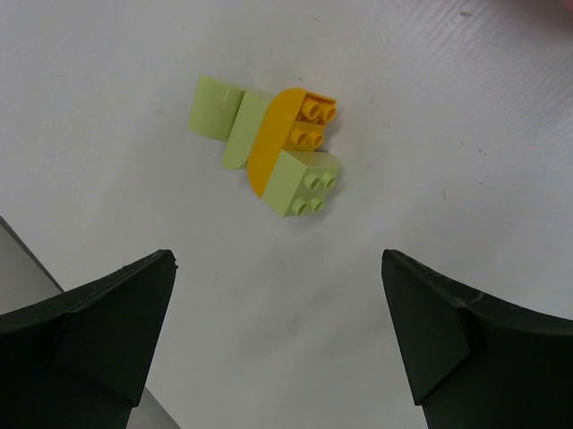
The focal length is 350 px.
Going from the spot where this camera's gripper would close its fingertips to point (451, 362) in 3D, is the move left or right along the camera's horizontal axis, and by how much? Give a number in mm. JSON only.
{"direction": "right", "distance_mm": 46}

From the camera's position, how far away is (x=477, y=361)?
7.5 cm

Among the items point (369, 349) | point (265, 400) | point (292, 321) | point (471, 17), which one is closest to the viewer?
point (471, 17)

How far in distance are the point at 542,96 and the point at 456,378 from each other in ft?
0.511

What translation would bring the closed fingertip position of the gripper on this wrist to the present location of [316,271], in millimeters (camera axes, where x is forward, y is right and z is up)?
(98, 25, -20)

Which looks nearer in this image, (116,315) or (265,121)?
(116,315)

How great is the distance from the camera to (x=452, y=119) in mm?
189

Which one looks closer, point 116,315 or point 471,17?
point 116,315

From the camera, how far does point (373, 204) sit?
21.8 cm

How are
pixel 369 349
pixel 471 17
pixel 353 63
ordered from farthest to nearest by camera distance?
pixel 369 349
pixel 353 63
pixel 471 17

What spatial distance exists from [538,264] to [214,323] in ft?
0.784

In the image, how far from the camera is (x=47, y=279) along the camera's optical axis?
19.08 inches

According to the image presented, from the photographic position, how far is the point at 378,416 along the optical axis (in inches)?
10.16

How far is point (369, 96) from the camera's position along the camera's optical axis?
203mm

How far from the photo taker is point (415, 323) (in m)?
0.110

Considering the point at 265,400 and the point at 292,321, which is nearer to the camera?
the point at 292,321

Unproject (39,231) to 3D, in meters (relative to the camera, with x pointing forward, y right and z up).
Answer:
(0.372, -0.268, -0.012)

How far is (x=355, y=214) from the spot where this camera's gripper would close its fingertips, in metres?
0.092

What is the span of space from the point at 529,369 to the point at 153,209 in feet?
0.937

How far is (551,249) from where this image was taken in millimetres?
186

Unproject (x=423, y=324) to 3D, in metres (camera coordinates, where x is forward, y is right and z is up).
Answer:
(0.104, 0.040, -0.032)

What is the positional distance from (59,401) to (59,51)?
315 mm

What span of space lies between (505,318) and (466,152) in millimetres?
139

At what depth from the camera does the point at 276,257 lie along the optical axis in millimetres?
258

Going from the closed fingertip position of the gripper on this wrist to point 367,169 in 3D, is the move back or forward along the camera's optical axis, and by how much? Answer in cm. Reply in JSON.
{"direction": "forward", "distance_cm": 6.5}

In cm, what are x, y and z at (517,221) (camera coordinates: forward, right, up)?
(18.9, 12.4, -0.1)

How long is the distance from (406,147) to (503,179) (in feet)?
0.176
